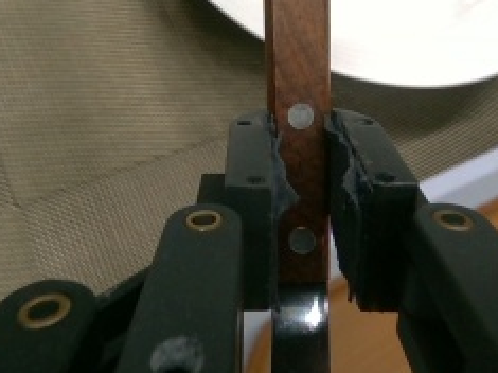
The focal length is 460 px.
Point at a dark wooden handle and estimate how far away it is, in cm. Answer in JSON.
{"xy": [306, 56], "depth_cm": 9.8}
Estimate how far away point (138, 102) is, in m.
0.188
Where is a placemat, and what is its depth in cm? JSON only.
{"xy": [34, 77], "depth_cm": 18.4}
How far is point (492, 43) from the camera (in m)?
0.195
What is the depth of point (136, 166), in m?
0.179
